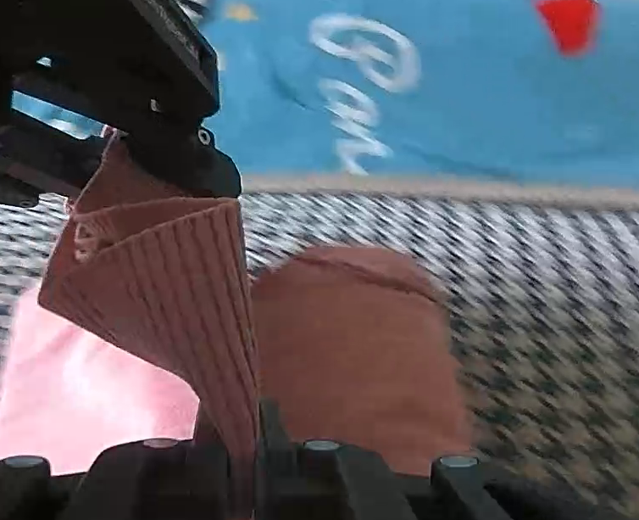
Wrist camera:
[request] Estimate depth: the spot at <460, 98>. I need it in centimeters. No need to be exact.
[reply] I'd say 49 cm.
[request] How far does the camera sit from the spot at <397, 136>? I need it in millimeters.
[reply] The depth is 500 mm.
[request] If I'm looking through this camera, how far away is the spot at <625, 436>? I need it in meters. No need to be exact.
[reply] Approximately 0.27 m.
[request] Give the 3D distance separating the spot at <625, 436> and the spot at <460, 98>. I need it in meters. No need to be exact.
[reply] Best guess: 0.30 m.
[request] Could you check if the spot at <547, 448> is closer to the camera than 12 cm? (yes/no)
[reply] No.
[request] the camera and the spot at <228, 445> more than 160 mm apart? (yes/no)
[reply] No.
